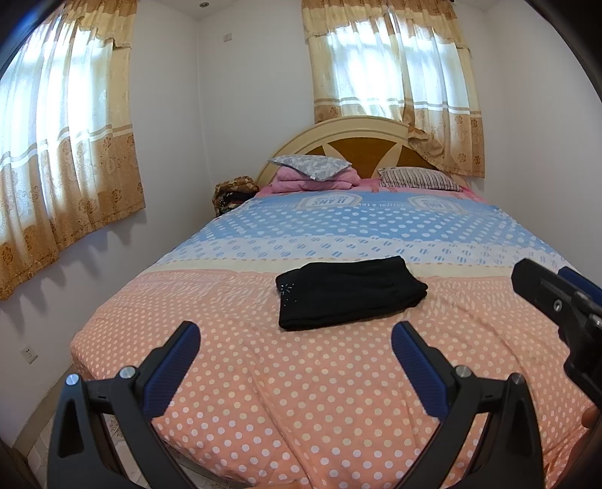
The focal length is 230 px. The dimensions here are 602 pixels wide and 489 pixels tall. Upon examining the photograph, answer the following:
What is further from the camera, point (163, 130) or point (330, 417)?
point (163, 130)

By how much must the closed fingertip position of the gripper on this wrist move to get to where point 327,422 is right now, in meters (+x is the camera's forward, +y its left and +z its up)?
(0.097, -0.040, -0.169)

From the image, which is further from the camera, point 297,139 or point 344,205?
point 297,139

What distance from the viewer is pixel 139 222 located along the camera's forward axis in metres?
1.334

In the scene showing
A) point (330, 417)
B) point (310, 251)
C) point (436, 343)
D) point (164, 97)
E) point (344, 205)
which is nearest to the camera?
point (330, 417)

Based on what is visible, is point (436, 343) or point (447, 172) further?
point (447, 172)

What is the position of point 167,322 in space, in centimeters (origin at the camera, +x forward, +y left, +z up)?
(41.0, 26.1, -13.6)

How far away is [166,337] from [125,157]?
53.61 inches

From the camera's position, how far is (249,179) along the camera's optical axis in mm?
1811

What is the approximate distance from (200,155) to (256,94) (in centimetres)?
77.8

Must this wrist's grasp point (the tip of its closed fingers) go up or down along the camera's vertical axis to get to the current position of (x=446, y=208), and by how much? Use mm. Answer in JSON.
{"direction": "up", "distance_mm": 281}

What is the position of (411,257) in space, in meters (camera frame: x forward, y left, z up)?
(0.563, -0.312, -0.003)

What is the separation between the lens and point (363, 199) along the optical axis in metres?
1.165

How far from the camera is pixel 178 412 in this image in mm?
241

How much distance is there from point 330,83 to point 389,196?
1178 mm

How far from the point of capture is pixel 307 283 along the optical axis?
1.502 ft

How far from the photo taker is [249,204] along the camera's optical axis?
1.313 m

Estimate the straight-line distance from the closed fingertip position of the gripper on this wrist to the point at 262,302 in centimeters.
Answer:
34.7

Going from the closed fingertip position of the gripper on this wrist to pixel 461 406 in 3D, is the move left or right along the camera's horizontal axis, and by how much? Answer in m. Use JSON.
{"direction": "right", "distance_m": 0.050}

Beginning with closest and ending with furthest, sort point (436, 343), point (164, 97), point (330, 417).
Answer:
point (330, 417)
point (436, 343)
point (164, 97)

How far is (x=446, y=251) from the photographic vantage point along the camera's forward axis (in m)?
0.570

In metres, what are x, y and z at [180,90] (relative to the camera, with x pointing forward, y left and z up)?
(1.477, 1.022, 1.496)

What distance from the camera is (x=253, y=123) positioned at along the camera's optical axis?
183.3cm

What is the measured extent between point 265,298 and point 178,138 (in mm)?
1826

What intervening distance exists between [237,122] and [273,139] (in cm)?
40.9

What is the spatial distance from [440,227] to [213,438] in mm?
898

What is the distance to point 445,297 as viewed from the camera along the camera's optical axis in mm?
387
